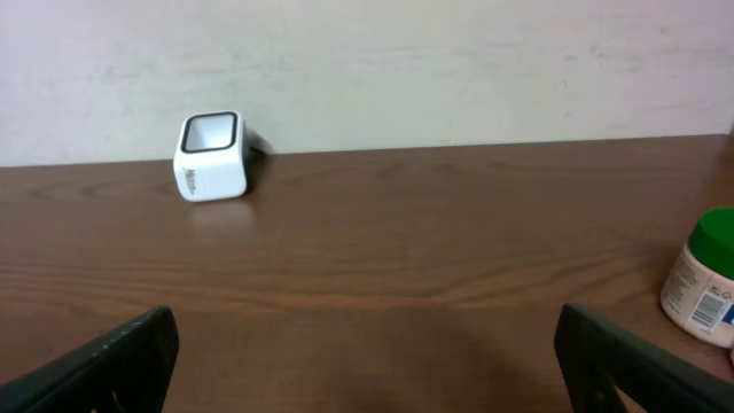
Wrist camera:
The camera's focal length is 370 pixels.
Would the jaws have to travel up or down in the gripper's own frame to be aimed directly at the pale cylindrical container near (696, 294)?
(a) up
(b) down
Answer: b
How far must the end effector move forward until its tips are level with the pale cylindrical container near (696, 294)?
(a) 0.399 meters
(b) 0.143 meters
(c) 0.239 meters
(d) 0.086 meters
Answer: b
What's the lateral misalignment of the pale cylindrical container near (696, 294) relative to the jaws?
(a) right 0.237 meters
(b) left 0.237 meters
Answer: a
